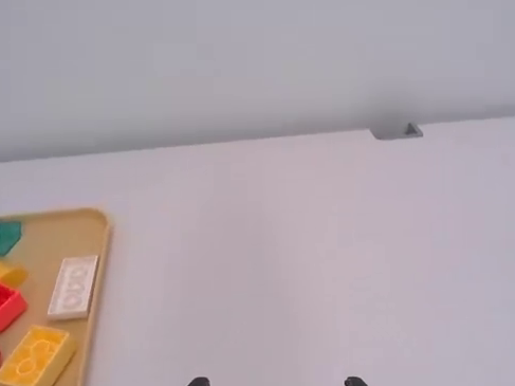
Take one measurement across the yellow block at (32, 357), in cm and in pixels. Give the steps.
Real size ≈ 3.8 cm
Edges: (17, 346), (58, 376)
Size in the image = √((58 - 17)² + (376 - 346)²) = 51 px
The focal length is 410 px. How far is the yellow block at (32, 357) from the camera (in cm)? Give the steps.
Depth = focal length × real size / size in the image = 410 × 3.8 / 51 = 30.5 cm
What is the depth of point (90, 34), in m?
0.460
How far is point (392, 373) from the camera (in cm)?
31.6
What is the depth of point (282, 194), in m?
0.467
